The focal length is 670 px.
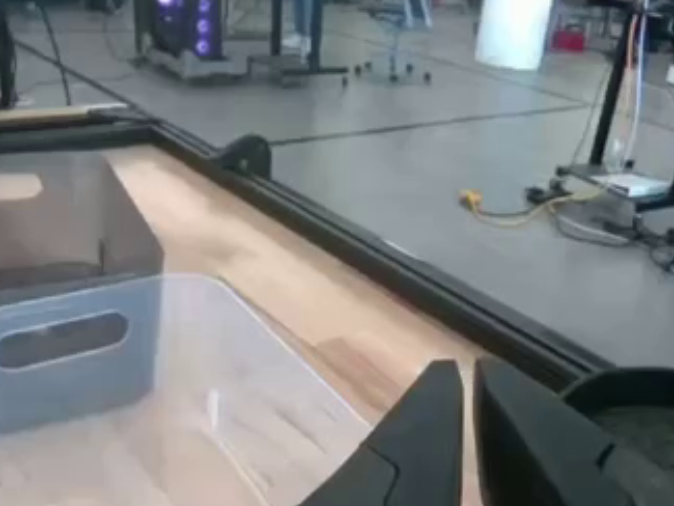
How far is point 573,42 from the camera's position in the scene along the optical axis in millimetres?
5352

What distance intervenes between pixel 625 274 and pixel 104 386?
8.338 ft

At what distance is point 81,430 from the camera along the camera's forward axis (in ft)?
1.154

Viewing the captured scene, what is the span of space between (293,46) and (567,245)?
8.840 ft

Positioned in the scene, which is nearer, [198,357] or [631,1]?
[198,357]

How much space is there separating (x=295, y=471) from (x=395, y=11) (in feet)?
16.090

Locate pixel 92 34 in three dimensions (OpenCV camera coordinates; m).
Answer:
(-1.841, -1.661, 5.336)

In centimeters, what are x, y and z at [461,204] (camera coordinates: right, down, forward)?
(58.1, -22.4, 308.2)

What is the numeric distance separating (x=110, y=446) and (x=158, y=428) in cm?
2.5

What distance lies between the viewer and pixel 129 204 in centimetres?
42.3

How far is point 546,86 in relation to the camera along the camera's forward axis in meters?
5.042

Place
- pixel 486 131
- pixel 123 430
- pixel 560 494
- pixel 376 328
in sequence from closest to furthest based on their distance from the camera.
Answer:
pixel 560 494, pixel 123 430, pixel 376 328, pixel 486 131

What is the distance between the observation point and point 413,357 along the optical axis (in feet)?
1.423

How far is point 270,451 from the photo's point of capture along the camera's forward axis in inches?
13.65

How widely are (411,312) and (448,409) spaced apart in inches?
16.04

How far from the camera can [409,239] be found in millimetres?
2707

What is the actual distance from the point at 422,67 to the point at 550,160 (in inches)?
64.90

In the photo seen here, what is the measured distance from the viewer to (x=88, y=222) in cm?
49.9

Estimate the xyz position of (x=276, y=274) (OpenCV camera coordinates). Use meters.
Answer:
(-0.044, 0.017, 0.523)

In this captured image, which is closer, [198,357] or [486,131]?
[198,357]

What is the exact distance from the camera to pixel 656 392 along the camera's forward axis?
0.837 ft

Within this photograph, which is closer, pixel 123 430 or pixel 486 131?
pixel 123 430

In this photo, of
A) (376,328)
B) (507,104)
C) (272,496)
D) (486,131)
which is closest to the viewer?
(272,496)
